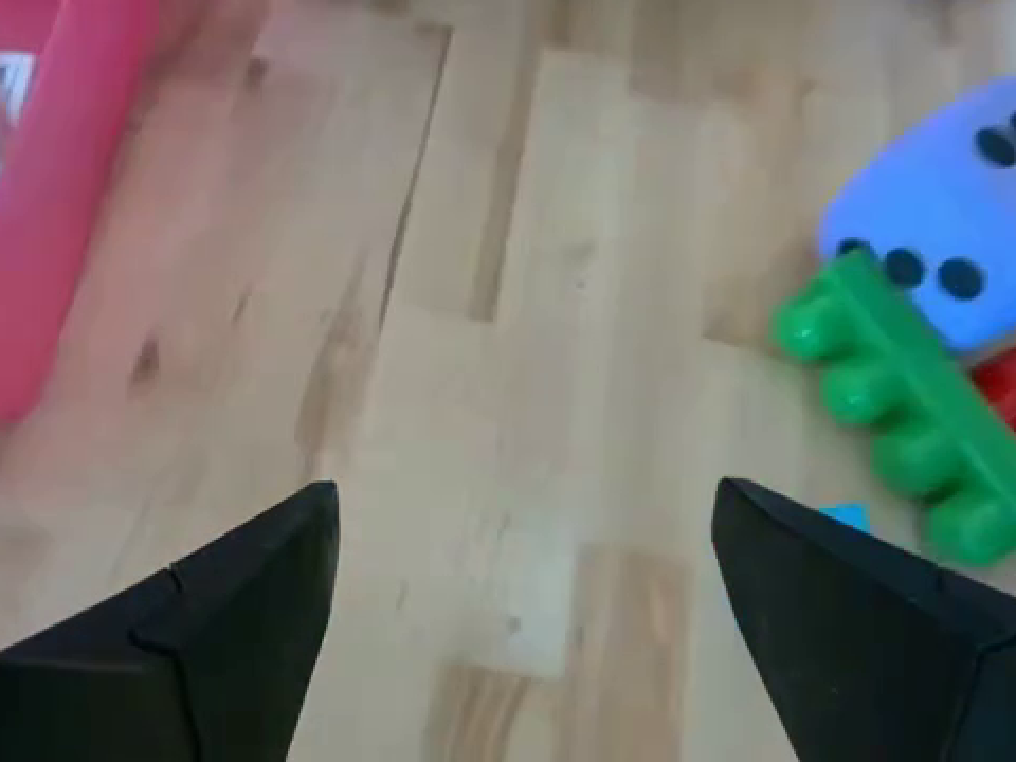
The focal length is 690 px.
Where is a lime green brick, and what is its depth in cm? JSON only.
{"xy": [955, 462], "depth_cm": 25.2}
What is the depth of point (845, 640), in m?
0.075
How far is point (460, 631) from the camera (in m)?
0.238
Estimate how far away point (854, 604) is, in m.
0.074
